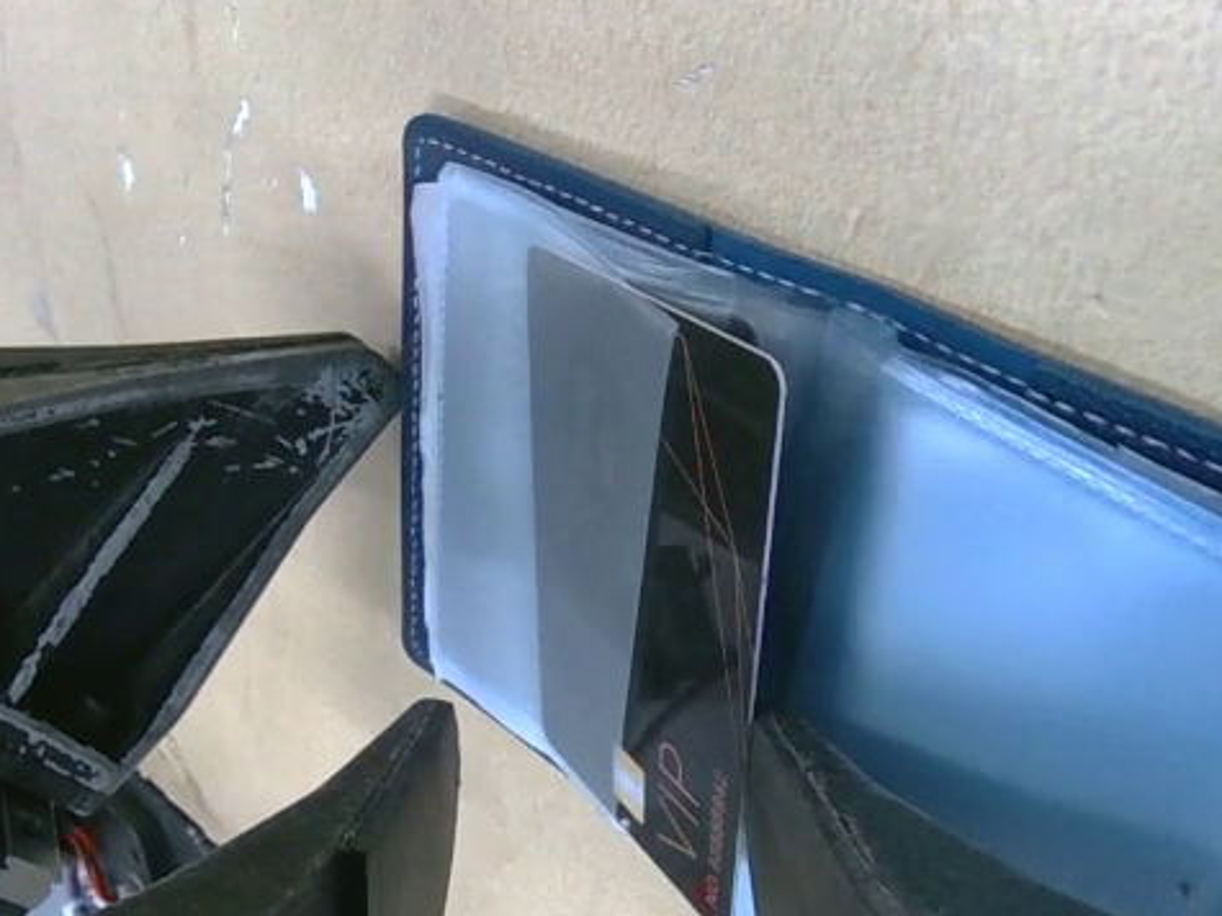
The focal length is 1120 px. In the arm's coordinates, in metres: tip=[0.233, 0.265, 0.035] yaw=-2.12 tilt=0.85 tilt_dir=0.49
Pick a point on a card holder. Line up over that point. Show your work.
Card holder: at (1200, 631)
Where the gripper would land: (645, 692)
Offset right in the image ~ 0.064 m
Offset up in the image ~ 0.033 m
Image right, in the arm's axes = (cos(yaw), sin(yaw)) = (cos(-2.12), sin(-2.12)) = (-0.522, -0.853)
Image up, in the arm's axes = (-sin(yaw), cos(yaw)) = (0.853, -0.522)
Move = offset right * image right + offset up * image up = 0.064 * (-0.522, -0.853) + 0.033 * (0.853, -0.522) = (-0.005, -0.072) m
Target = tip + move = (0.233, 0.265) + (-0.005, -0.072) = (0.228, 0.193) m
Distance to move = sqrt((-0.005)**2 + (-0.072)**2) = 0.072 m
Lined up before the move (within 0.02 m)? 0.072 >= 0.02, so no
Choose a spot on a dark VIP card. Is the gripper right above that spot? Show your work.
Dark VIP card: at (675, 752)
Where the gripper would land: (645, 692)
Offset right in the image ~ 0.006 m
Offset up in the image ~ -0.007 m
Image right, in the arm's axes = (cos(yaw), sin(yaw)) = (cos(-2.12), sin(-2.12)) = (-0.522, -0.853)
Image up, in the arm's axes = (-sin(yaw), cos(yaw)) = (0.853, -0.522)
Move = offset right * image right + offset up * image up = 0.006 * (-0.522, -0.853) + (-0.007) * (0.853, -0.522) = (-0.009, -0.001) m
Target = tip + move = (0.233, 0.265) + (-0.009, -0.001) = (0.224, 0.264) m
Distance to move = sqrt((-0.009)**2 + (-0.001)**2) = 0.009 m
Lined up (within 0.02 m)? 0.009 < 0.02, so yes
